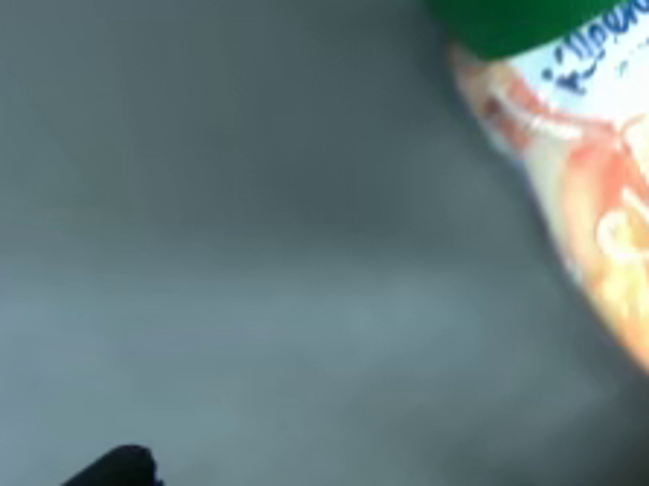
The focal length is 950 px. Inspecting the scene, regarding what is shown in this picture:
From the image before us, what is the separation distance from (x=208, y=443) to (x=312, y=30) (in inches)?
3.22

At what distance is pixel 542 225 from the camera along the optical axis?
0.592ft

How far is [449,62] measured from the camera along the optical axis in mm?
168

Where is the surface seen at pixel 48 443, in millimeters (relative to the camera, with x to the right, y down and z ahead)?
(-50, 37, 189)

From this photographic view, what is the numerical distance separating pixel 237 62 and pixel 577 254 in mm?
69

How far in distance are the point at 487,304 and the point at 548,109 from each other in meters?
0.049

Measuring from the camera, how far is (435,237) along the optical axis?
0.592ft

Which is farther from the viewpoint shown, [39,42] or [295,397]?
[295,397]

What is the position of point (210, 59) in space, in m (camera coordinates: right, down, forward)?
(-0.019, -0.032, 0.168)

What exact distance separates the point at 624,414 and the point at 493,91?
0.079m

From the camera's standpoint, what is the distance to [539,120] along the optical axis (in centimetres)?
15.2

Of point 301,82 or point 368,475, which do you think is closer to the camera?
point 301,82

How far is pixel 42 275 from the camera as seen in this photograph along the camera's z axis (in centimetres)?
17.9

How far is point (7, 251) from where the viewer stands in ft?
0.582

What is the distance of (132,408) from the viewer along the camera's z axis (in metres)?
0.188

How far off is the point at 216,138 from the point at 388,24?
3.7 cm

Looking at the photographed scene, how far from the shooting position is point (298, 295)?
0.599ft

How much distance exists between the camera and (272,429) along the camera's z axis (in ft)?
0.626

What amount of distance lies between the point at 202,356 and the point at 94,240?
0.029m

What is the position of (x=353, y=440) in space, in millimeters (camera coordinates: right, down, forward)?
(7, 39, 193)
